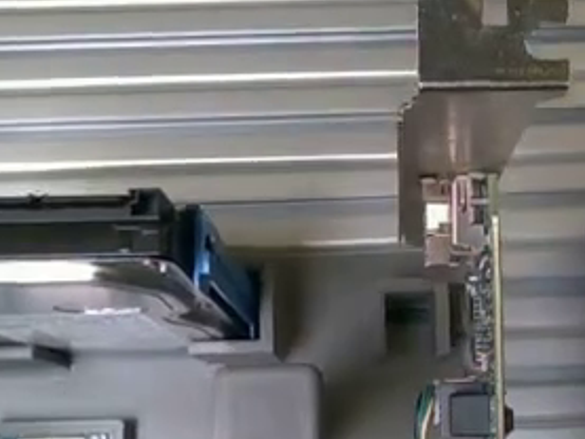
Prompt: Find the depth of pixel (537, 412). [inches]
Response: Somewhere near 13.8 inches.

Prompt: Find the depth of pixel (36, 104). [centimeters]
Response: Close to 41.1 centimeters.

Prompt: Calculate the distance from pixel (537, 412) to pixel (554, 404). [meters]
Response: Approximately 0.008 meters.

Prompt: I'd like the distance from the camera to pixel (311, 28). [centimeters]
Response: Pixel (311, 28) sits about 40.9 centimeters away.

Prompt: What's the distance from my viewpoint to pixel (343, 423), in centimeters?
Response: Depth: 35.3 centimeters.

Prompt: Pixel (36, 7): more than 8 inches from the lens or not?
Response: Yes

